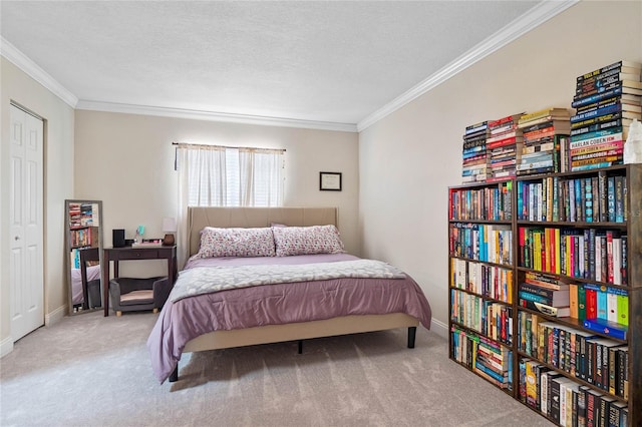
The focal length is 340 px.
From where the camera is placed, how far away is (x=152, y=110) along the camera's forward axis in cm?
448

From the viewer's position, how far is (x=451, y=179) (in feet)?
10.5

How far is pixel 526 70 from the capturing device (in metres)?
2.47

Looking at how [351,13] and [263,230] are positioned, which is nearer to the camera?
[351,13]

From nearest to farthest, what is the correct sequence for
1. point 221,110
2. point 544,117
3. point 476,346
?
point 544,117, point 476,346, point 221,110

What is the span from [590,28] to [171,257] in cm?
435

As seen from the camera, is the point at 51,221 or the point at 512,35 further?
the point at 51,221

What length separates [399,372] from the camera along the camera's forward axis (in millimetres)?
2564

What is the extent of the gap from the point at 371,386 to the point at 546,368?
42.7 inches

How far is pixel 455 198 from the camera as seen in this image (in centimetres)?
276

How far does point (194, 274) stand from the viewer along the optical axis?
2908 millimetres

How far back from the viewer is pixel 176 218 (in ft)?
15.0

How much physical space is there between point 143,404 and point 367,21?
2972 mm

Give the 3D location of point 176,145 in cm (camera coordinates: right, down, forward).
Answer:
(-196, -92, 459)

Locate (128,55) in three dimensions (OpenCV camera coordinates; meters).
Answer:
(-1.68, -1.38, 2.98)

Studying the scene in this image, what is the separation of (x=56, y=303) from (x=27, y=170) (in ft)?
5.04

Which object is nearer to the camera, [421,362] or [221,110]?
[421,362]

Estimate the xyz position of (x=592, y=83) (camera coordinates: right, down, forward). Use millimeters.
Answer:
(1432, -686, 1793)

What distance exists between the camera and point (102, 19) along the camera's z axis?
243cm

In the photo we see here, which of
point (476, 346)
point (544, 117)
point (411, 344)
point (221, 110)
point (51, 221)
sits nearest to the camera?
point (544, 117)

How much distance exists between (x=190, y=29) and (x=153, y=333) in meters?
2.26

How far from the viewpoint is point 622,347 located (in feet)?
5.43

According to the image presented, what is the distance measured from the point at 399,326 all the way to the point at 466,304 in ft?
1.98
